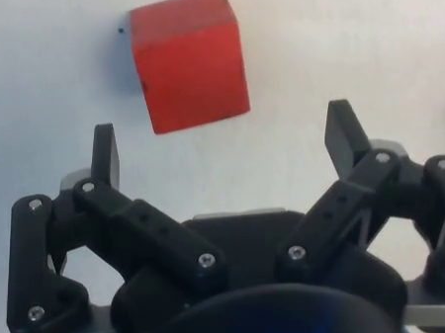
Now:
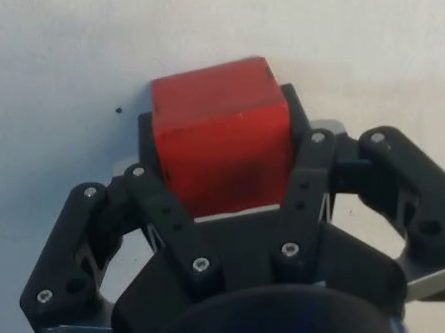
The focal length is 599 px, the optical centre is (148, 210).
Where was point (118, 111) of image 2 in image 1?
[120, 31]
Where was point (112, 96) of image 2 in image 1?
[111, 18]
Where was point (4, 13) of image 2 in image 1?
out of view
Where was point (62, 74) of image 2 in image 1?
out of view
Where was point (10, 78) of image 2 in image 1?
[31, 2]
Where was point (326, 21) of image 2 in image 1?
out of view
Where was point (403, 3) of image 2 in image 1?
out of view
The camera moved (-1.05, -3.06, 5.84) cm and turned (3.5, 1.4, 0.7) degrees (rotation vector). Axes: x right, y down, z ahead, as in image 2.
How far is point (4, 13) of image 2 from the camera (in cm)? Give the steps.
In image 1: out of view, so can't triangulate
Estimated depth: about 24.3 cm
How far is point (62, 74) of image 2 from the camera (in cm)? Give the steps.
In image 1: out of view, so can't triangulate
Estimated depth: about 25.9 cm
